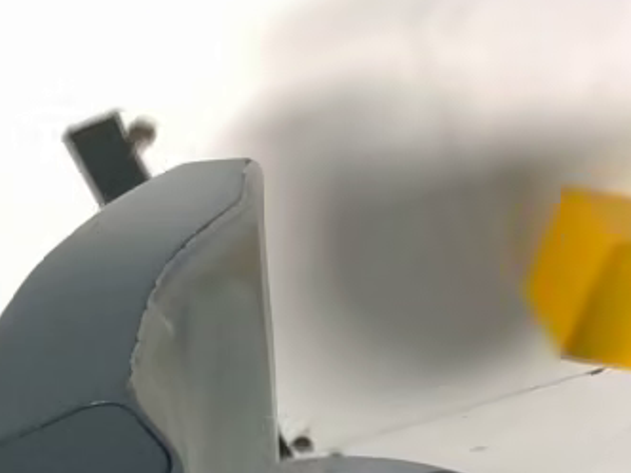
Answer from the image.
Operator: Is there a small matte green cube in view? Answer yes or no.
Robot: no
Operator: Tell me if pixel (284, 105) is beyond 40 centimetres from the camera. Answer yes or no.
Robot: no
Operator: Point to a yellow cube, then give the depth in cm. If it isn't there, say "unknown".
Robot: (628, 283), 21.4 centimetres
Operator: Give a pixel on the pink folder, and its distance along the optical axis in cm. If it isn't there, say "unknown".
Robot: unknown
